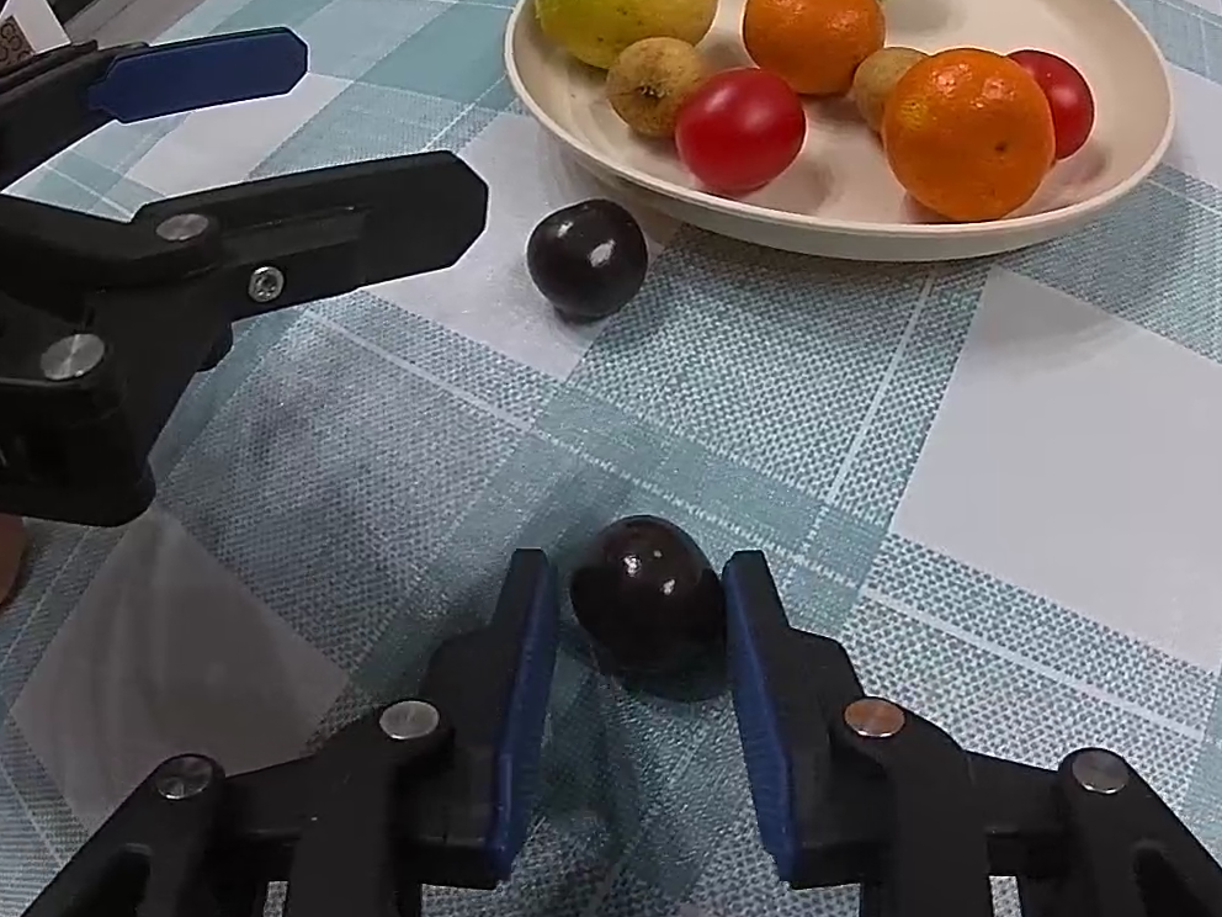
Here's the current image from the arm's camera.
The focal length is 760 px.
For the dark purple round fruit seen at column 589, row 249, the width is 2.6 centimetres.
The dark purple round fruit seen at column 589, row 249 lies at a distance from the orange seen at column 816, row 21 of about 9.0 centimetres.
